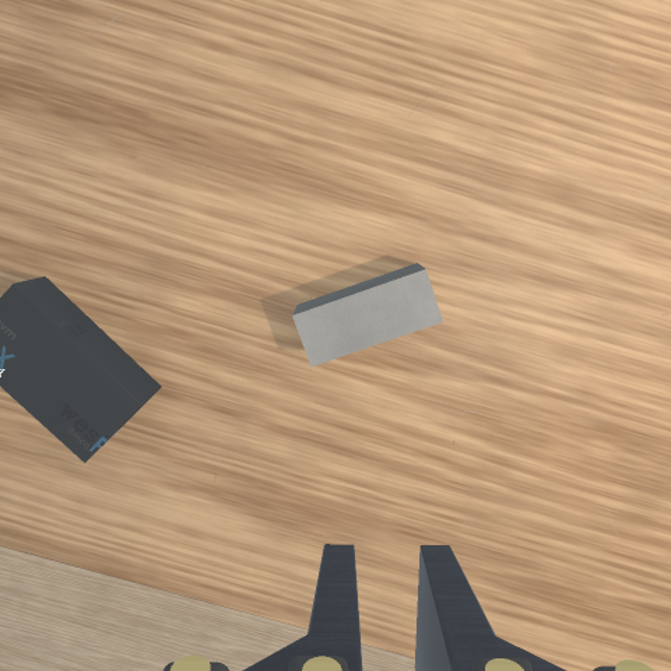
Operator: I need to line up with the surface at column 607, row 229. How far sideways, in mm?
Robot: 161 mm to the right, roughly.
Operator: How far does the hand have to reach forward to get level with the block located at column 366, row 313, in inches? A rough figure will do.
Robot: About 10 in.
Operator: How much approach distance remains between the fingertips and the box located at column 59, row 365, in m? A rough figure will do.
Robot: The box located at column 59, row 365: 0.26 m.
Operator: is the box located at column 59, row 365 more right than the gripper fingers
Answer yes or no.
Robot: No.
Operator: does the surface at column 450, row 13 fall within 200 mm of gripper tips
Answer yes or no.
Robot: No.
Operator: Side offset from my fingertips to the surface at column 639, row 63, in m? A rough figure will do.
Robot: Around 0.17 m to the right.
